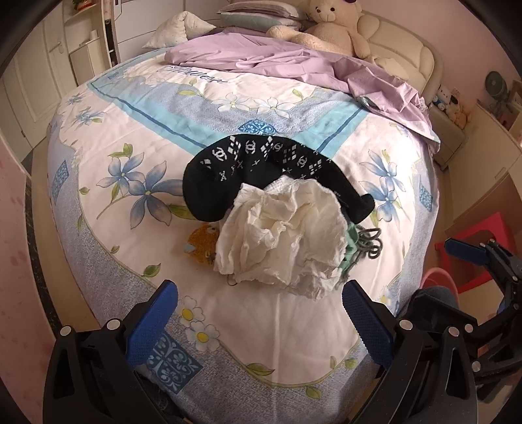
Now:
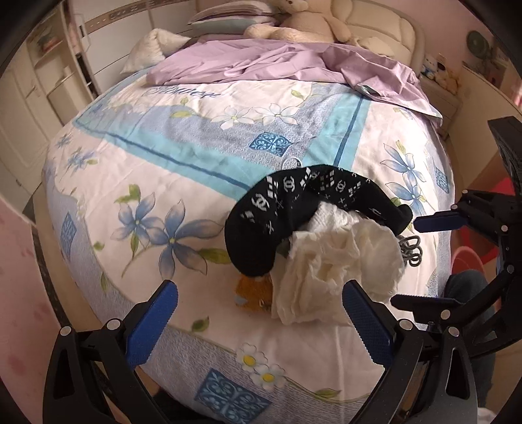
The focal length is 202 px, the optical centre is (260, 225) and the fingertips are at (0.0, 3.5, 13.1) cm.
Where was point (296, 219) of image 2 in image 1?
[253, 183]
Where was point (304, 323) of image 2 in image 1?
[245, 283]
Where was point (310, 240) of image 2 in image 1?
[256, 194]
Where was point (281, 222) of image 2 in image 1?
[238, 179]
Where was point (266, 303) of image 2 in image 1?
[212, 256]
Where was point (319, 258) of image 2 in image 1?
[258, 206]
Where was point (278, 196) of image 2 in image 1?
[239, 156]
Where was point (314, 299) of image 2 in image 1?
[252, 251]
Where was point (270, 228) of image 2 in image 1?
[223, 176]
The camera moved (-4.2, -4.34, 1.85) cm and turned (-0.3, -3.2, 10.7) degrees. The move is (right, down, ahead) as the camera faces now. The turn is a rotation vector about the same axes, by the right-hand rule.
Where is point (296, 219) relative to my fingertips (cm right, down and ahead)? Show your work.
In image 1: (253, 183)
Lens distortion: small
With the camera's turn undone = (253, 183) rotated by (0.3, 3.2, -10.7) degrees = (256, 183)
Shift in x = 256 - 296 = -40 px
Pixels from centre = 256 - 260 = -4 px
Depth = (focal length * move right - pixels from centre * move ahead) / shift = (202 * (-4.2) - (-4) * 1.85) / (-40) = (-848.4 - (-7.4)) / (-40) = -841 / (-40) = 21.0 cm
Right of the camera = (x - centre x) * depth / focal length = (296 - 260) * 21.0 / 202 = 3.7 cm
Down from the camera = (y - centre y) * depth / focal length = (219 - 225) * 21.0 / 202 = -0.6 cm
Offset = (right, down, depth) - fingertips = (3.7, -0.6, 21.0) - (0.0, 3.5, 13.1) = (3.7, -4.1, 7.9) cm
Between the fingers? no
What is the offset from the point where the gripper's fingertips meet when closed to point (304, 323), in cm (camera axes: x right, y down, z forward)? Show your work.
In image 1: (245, 283)
Lens distortion: too large to triangulate
Depth by eye: about 21.9 cm
Right of the camera: about 5.3 cm
Down from the camera: about 11.9 cm
Offset = (right, down, depth) - fingertips = (5.3, 11.9, 21.9) - (0.0, 3.5, 13.1) = (5.3, 8.4, 8.8) cm
Between the fingers? no
